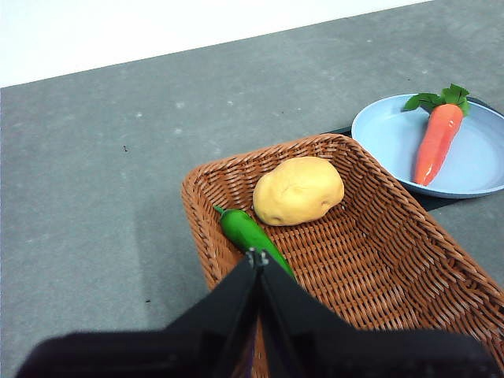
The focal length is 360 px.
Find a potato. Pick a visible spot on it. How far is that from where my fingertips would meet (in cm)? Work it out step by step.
Where the fingertips would meet: at (260, 275), depth ≈ 12.3 cm
Potato: at (294, 194), depth ≈ 33.2 cm
Ahead = object depth - fingertip depth = 33.2 - 12.3 = 20.9 cm
Right of the fingertips ≈ 3.3 cm
Down from the fingertips ≈ -2.5 cm
Distance = √(ahead² + right² + down²) = √(20.9² + 3.3² + (-2.5)²) = 21.3 cm
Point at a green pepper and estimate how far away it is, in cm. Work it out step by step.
Position in the image: (246, 234)
Edge pixels: (244, 252), (264, 232)
Apparent size = √((264 - 244)² + (252 - 232)²) = 28 px
Real size ≈ 2.6 cm
Distance from the camera = focal length · real size / apparent size = 360 · 2.6 / 28 = 33.4 cm
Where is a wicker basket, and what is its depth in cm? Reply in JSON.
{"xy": [376, 260], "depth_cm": 33.8}
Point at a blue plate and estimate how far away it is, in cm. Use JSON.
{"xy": [389, 131], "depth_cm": 49.5}
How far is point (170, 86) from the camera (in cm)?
62.5
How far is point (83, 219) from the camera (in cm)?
41.1
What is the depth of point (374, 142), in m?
0.478
